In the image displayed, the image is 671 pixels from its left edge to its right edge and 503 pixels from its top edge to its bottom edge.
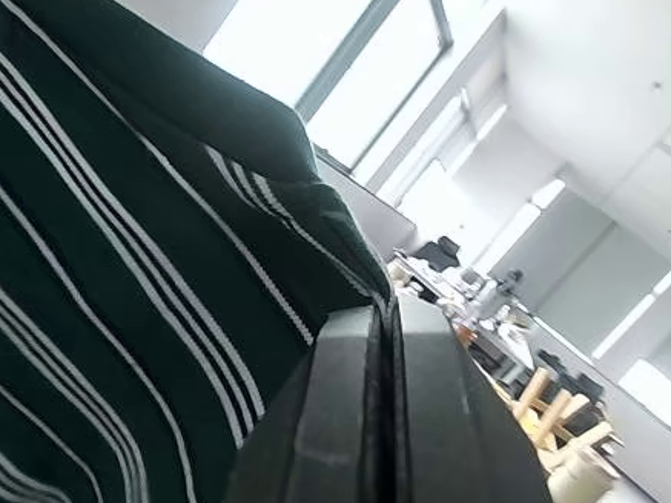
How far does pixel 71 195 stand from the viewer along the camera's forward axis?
0.132 meters

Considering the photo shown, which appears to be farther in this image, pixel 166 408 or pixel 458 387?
pixel 166 408

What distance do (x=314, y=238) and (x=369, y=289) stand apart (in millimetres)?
19

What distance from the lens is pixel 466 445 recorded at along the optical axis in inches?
2.23

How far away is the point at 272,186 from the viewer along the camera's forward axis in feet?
0.371

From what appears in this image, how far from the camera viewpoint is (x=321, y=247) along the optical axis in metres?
0.107

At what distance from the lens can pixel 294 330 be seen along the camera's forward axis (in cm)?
11.2

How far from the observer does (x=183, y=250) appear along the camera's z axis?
0.400ft

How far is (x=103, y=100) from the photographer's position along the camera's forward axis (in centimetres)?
12.7

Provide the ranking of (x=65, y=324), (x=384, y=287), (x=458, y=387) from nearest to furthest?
(x=458, y=387)
(x=384, y=287)
(x=65, y=324)

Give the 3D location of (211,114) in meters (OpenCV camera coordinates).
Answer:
(-0.029, -0.032, 0.119)

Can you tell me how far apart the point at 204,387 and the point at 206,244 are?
0.037 m

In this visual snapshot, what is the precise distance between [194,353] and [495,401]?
83 millimetres

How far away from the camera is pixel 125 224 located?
127 mm

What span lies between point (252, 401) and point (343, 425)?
59 millimetres

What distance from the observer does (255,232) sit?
116 millimetres

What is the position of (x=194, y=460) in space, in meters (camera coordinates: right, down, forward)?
(-0.037, 0.054, 0.119)

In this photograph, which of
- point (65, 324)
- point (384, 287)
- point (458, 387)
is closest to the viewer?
point (458, 387)

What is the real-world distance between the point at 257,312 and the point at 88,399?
0.210 feet

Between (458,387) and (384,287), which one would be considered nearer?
(458,387)

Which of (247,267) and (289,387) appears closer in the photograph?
(289,387)

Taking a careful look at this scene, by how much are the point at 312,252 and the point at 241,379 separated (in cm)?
3.7

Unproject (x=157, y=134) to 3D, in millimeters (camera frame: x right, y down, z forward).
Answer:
(-44, -29, 124)
